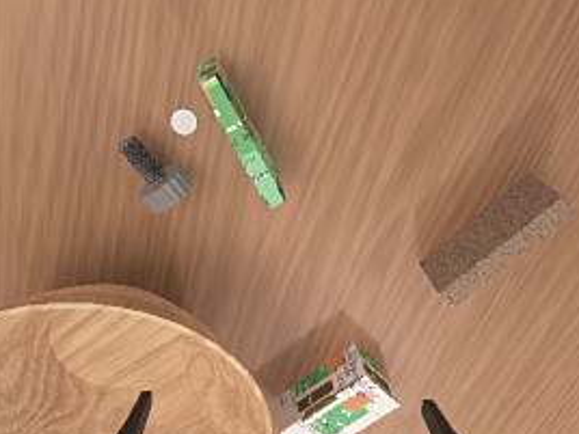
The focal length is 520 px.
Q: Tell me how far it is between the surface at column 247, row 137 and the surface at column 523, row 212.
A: 22.3 centimetres
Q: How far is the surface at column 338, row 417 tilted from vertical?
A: 90°
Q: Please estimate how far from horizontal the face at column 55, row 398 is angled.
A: 55°
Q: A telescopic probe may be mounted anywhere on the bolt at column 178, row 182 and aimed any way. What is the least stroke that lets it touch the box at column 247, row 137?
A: 4.3 centimetres
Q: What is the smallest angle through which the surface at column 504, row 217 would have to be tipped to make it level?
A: 90°
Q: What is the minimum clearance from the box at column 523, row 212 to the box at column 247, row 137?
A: 15.4 centimetres
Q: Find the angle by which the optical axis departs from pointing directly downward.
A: 29°
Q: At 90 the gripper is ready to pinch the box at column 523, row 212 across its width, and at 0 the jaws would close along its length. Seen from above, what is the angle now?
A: 49°
